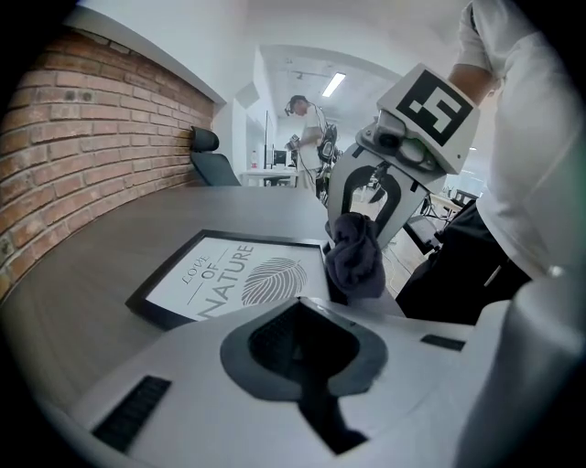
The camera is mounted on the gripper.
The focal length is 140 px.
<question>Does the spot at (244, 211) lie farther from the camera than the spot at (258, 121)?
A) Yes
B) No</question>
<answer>B)</answer>
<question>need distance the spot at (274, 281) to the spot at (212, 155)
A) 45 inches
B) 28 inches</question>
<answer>A)</answer>
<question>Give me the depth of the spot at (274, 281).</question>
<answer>5 inches</answer>
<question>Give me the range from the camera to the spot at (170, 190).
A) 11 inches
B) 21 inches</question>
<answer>B)</answer>
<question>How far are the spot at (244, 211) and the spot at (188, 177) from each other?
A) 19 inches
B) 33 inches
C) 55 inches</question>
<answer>B)</answer>
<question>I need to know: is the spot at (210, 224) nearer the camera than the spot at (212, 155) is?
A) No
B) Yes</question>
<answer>B)</answer>
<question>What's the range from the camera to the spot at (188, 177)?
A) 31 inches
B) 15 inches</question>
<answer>A)</answer>
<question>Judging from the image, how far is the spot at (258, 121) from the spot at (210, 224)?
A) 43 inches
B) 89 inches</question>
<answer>B)</answer>
